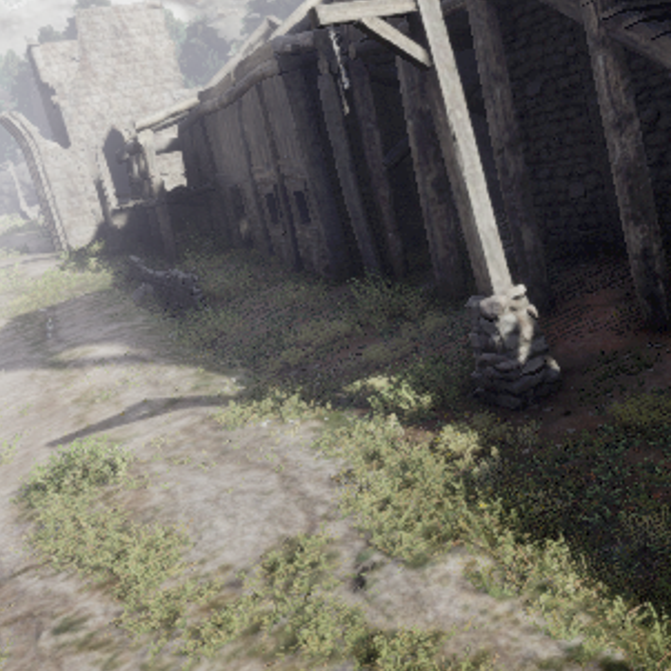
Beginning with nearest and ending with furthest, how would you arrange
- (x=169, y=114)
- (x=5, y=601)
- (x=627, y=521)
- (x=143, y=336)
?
(x=627, y=521) → (x=5, y=601) → (x=143, y=336) → (x=169, y=114)

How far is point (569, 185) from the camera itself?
12353 millimetres

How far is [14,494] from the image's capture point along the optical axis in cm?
961

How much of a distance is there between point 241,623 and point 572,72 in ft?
32.5

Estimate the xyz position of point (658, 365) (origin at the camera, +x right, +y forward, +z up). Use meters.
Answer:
(3.73, 7.98, -0.33)

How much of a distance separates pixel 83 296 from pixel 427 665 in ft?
66.8

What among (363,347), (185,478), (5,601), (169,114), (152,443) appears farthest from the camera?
(169,114)

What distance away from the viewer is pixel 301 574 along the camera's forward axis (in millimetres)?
6097

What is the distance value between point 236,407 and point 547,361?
14.2ft

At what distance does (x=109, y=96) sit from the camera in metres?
34.7

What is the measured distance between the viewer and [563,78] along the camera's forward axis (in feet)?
37.8

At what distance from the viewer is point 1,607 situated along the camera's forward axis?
7.02 metres

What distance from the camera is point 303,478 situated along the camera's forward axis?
762 cm

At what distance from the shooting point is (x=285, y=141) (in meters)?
17.4

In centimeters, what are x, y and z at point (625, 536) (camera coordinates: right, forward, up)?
(217, 539, -146)

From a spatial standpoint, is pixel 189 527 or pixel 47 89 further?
pixel 47 89

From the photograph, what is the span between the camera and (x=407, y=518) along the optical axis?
6218 millimetres

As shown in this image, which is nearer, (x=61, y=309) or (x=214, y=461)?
(x=214, y=461)

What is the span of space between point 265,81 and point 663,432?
14.6 m

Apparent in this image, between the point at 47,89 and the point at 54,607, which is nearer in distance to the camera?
the point at 54,607

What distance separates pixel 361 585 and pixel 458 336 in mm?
5739

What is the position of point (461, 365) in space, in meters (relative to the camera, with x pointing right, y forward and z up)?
(1.76, 9.84, -0.36)

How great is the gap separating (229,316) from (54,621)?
30.4 ft
